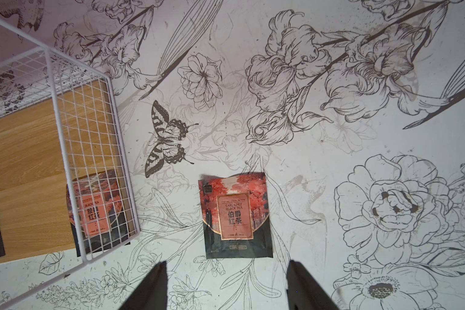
To reach the orange-label tea bag @ (x=93, y=212), the hand has to go left.
The forward offset of the orange-label tea bag @ (x=93, y=212) from the gripper's fingertips along the gripper's axis is 5.5 in.
